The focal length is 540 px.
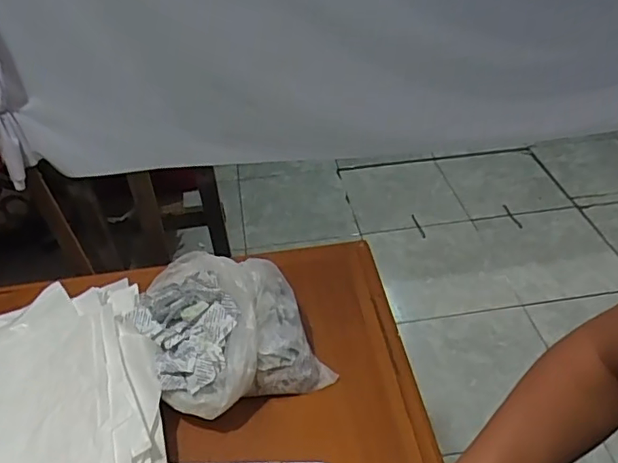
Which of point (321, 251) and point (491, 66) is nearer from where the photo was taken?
point (321, 251)

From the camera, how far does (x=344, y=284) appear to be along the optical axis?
67.1cm

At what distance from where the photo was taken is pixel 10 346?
0.581 m

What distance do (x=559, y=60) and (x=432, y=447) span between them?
719 mm

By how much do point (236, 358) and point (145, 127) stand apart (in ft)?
1.730

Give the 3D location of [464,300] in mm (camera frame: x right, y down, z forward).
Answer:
(450, 200, 1560)

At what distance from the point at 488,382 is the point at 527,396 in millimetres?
1035

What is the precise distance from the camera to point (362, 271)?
0.686 m

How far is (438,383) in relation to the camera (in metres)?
1.360

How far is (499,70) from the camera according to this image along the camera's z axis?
35.93 inches

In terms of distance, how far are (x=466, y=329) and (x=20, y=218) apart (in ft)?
4.254

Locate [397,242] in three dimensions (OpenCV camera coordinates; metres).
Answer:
(0.286, 0.034, 1.738)

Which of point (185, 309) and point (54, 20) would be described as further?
point (54, 20)

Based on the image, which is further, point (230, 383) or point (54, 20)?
point (54, 20)

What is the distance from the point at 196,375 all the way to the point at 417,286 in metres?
1.131

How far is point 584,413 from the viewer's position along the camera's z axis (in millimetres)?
384

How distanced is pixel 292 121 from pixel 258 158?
0.362ft

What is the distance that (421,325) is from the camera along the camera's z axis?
58.96 inches

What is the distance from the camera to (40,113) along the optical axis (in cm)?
88.0

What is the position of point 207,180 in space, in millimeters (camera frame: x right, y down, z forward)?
(-274, -138, 1445)

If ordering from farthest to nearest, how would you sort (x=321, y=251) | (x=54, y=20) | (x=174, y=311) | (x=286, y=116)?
(x=286, y=116) → (x=54, y=20) → (x=321, y=251) → (x=174, y=311)

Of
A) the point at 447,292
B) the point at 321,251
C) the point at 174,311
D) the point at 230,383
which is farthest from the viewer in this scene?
the point at 447,292

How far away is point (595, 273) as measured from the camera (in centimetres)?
160.6
